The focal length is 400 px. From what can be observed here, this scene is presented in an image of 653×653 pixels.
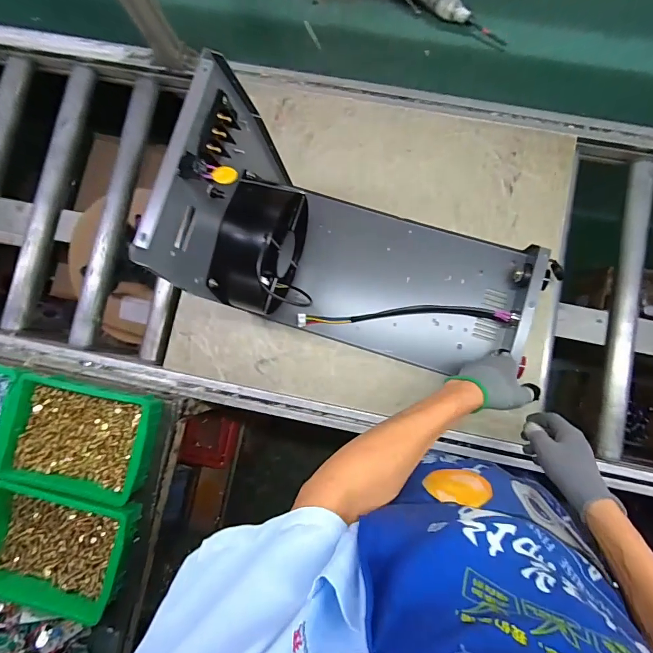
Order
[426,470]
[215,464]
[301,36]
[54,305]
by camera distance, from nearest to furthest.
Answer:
[426,470]
[301,36]
[215,464]
[54,305]

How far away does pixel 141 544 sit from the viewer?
74.6cm

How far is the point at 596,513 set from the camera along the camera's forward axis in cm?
45.2

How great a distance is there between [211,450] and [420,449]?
0.790m

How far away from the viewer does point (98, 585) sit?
2.359 feet

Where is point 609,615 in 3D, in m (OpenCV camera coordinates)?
(0.252, 0.256, 0.347)

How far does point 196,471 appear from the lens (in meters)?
1.137

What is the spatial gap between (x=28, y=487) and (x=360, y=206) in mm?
780

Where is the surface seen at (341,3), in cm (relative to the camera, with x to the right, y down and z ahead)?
(3.1, -65.5, 77.8)

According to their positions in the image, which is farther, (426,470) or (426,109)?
(426,109)

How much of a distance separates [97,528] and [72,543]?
5.3 cm

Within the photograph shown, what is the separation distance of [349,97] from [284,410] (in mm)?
628

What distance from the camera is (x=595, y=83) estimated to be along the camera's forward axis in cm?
74.5

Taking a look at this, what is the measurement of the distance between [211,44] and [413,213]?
1.844ft

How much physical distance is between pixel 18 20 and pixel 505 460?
4.423 ft

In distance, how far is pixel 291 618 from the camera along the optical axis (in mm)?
248

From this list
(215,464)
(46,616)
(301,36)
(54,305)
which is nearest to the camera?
(46,616)

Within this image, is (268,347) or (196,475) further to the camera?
(196,475)

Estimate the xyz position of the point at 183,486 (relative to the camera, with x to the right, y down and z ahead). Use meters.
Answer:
(-0.391, 0.439, 1.124)

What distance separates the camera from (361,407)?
0.751 m

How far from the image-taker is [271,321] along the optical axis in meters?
0.755

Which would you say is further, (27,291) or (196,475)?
(196,475)

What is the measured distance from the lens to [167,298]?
80.5cm
